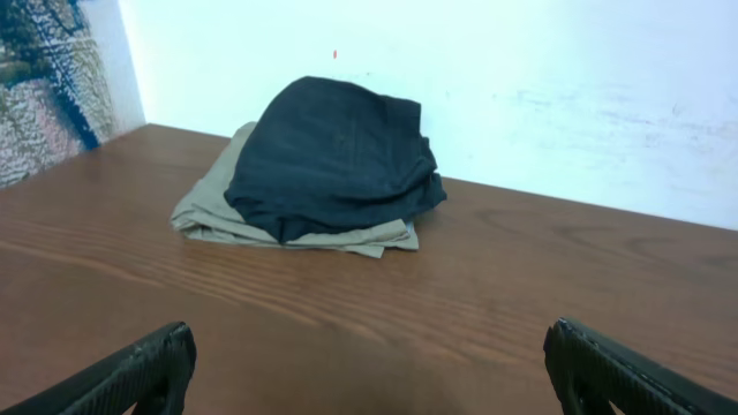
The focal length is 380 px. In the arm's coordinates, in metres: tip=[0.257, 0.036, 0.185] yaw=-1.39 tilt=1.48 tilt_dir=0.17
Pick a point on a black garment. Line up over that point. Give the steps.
Black garment: at (334, 176)
Where the gripper would land: below the picture
Error right in the picture: about -0.028 m
Error up in the picture: about 0.318 m
Picture right, in the arm's axes = (cos(yaw), sin(yaw)) = (cos(-1.39), sin(-1.39)) = (0.180, -0.984)
Picture up, in the arm's axes = (-sin(yaw), cos(yaw)) = (0.984, 0.180)
Move = error right * picture right + error up * picture up = -0.028 * (0.180, -0.984) + 0.318 * (0.984, 0.180) = (0.308, 0.085) m
Goal = tip + move = (0.257, 0.036) + (0.308, 0.085) = (0.565, 0.121) m
Distance to move = sqrt(0.308^2 + 0.085^2) = 0.320 m
Lined up already (within 0.02 m)? 0.320 >= 0.02, so no
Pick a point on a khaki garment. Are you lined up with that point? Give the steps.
Khaki garment: at (205, 219)
Where the gripper would land: below the picture
Error right in the picture: about -0.163 m
Error up in the picture: about 0.279 m
Picture right, in the arm's axes = (cos(yaw), sin(yaw)) = (cos(-1.39), sin(-1.39)) = (0.180, -0.984)
Picture up, in the arm's axes = (-sin(yaw), cos(yaw)) = (0.984, 0.180)
Move = error right * picture right + error up * picture up = -0.163 * (0.180, -0.984) + 0.279 * (0.984, 0.180) = (0.245, 0.211) m
Goal = tip + move = (0.257, 0.036) + (0.245, 0.211) = (0.502, 0.247) m
Distance to move = sqrt(0.245^2 + 0.211^2) = 0.323 m
Lined up (within 0.02 m)? 0.323 >= 0.02, so no
